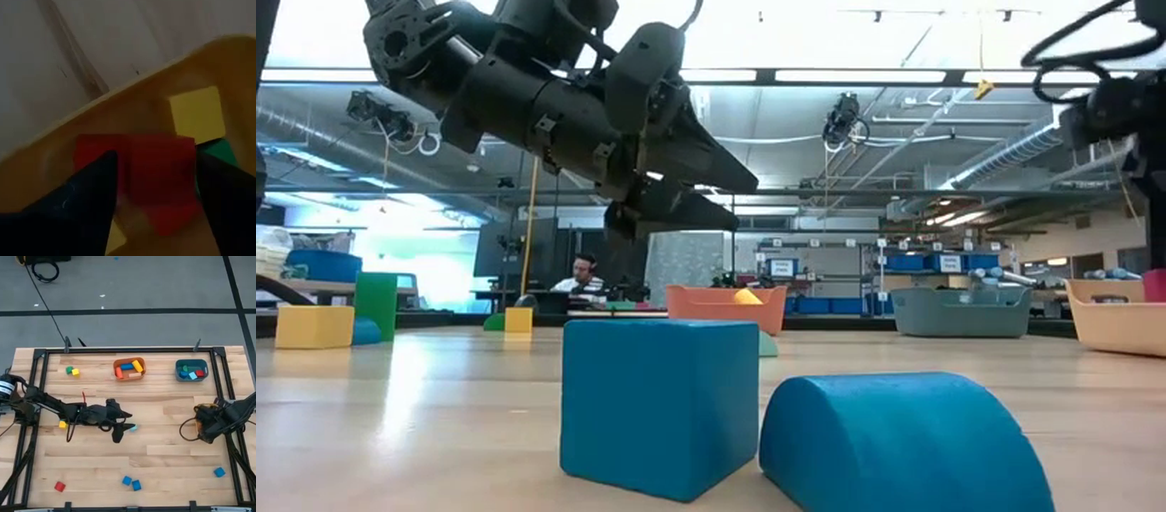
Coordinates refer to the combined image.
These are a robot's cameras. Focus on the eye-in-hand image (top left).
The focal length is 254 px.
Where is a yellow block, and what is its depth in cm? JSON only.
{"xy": [198, 112], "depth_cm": 13.9}
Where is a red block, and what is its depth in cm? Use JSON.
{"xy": [152, 182], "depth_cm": 9.8}
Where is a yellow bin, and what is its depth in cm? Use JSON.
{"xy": [251, 77], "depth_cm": 13.3}
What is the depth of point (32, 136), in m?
0.154
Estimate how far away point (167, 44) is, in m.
0.163
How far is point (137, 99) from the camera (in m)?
0.159
